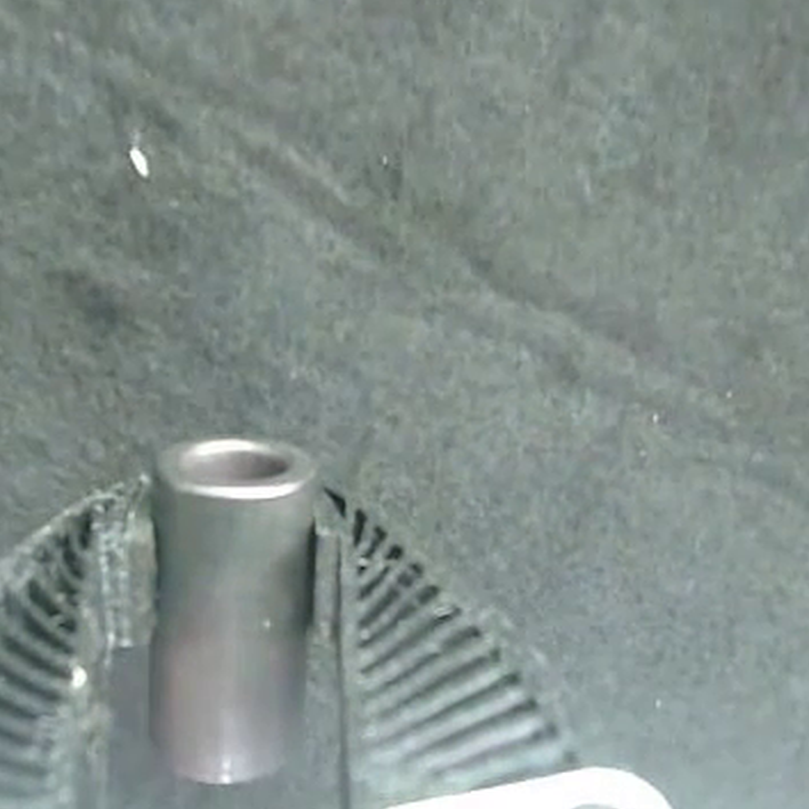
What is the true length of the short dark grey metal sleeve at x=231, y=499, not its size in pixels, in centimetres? Probably 4.0 centimetres.
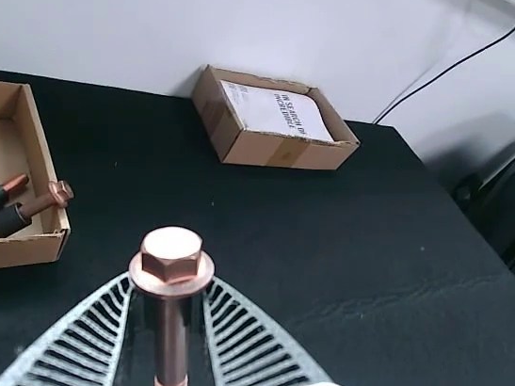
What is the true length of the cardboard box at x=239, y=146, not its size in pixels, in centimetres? Probably 20.1 centimetres.
